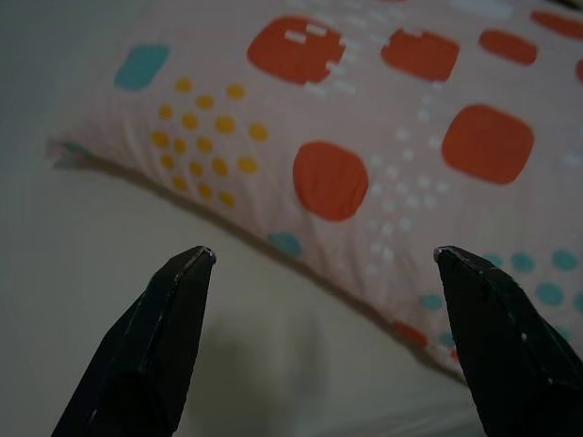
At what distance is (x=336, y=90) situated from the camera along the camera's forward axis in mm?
299

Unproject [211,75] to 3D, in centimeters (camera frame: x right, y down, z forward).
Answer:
(-6.4, -11.4, 31.2)

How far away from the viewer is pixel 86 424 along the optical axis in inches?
2.37

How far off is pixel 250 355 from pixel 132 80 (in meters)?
0.259

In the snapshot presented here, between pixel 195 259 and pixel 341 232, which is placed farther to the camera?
pixel 341 232

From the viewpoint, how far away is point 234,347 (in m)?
0.335

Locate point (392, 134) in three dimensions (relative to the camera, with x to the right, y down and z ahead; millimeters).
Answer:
(75, -63, 288)

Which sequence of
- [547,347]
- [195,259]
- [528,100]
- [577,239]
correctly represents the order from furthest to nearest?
[528,100] > [577,239] > [195,259] > [547,347]

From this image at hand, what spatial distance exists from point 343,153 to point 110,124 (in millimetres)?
210

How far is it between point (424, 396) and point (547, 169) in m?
0.196

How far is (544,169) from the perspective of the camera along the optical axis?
27.1cm

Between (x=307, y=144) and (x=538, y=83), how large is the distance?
0.188m

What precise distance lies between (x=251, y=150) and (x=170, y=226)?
0.143 metres

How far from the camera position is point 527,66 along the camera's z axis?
1.011 feet

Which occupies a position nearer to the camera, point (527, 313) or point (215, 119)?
point (527, 313)

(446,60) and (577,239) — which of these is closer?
(577,239)

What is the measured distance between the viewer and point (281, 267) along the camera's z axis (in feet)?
1.184

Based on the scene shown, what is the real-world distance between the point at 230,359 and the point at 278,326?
49mm

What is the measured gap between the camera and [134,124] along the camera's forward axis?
335 mm

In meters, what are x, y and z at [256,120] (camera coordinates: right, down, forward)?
(-0.027, -0.075, 0.299)

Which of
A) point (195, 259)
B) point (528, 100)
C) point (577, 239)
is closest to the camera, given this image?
point (195, 259)

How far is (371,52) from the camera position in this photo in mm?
310

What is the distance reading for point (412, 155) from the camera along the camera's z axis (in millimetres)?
284
